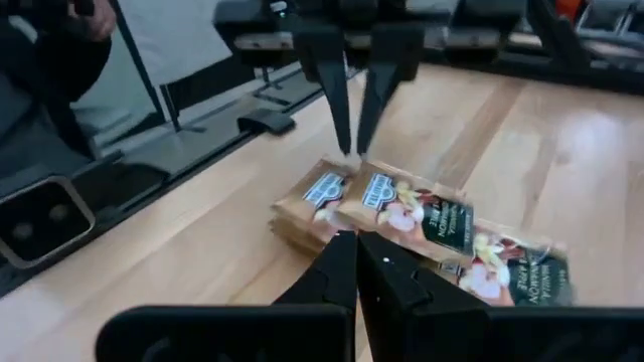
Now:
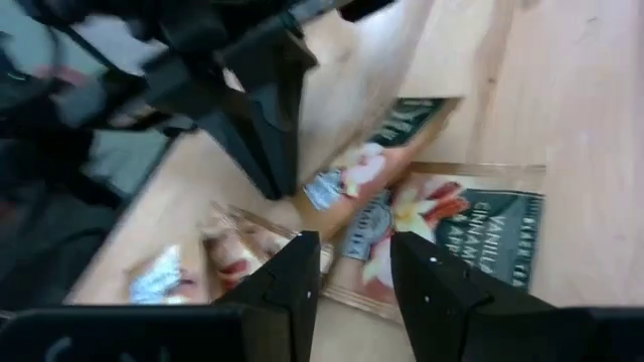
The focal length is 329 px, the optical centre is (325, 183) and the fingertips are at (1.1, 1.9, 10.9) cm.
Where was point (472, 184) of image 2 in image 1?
[522, 243]
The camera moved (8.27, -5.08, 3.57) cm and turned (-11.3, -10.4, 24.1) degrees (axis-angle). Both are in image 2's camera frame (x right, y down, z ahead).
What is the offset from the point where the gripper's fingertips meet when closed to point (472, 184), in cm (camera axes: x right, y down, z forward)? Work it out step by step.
Same point in image 1: (522, 243)
Lens distortion: small
Corrected for the turn = (522, 243) rotated by (11.3, 10.4, -24.1) degrees = (610, 71)
Disparity in x = 610 - 472 = 138 px
Pixels from centre = 610 - 325 = 285 px
Depth = (focal length * move right - pixels from centre * move ahead) / disparity = (329 * 8.27 - 285 * 3.57) / 138 = (2720.83 - 1017.45) / 138 = 1703.38 / 138 = 12.3 cm
Right of the camera = (x - centre x) * depth / focal length = (472 - 325) * 12.3 / 329 = 5.5 cm
Down from the camera = (y - centre y) * depth / focal length = (184 - 183) * 12.3 / 329 = 0.0 cm
Offset = (right, down, depth) - fingertips = (5.5, 0.0, 12.3) - (1.1, 1.9, 10.9) = (4.4, -1.9, 1.4) cm
Would closing now pinch that exact spot? no
